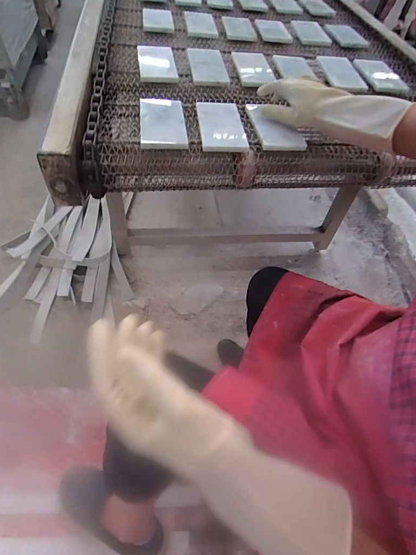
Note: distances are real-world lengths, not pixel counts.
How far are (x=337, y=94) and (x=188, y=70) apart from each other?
1.115ft

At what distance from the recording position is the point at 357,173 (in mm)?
583

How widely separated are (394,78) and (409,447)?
0.829 m

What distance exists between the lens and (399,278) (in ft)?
4.238

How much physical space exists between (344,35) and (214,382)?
1.004 metres

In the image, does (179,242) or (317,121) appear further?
(179,242)

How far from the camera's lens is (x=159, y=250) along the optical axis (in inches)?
49.66

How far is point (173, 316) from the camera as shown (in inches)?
43.50

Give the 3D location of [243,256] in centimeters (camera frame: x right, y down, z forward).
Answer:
(15.2, -9.0, 135.9)

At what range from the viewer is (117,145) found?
20.24 inches

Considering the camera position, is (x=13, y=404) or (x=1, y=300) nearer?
(x=13, y=404)

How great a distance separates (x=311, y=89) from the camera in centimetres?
52.6

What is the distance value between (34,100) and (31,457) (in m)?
1.910

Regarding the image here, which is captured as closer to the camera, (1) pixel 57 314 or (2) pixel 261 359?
(2) pixel 261 359

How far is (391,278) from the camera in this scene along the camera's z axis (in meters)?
1.312

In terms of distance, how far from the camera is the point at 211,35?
79.3cm

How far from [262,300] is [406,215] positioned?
3.725ft

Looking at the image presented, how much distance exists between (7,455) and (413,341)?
802mm

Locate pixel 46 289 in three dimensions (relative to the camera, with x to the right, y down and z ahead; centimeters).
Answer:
(-59.8, 4.7, 117.8)

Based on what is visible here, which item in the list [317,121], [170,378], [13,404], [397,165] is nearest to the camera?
[170,378]

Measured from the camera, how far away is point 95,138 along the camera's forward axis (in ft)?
1.692

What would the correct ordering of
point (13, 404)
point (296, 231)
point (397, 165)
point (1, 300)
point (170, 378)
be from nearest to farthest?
1. point (170, 378)
2. point (397, 165)
3. point (13, 404)
4. point (1, 300)
5. point (296, 231)

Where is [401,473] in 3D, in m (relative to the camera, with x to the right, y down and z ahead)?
(0.140, 0.142, 0.228)
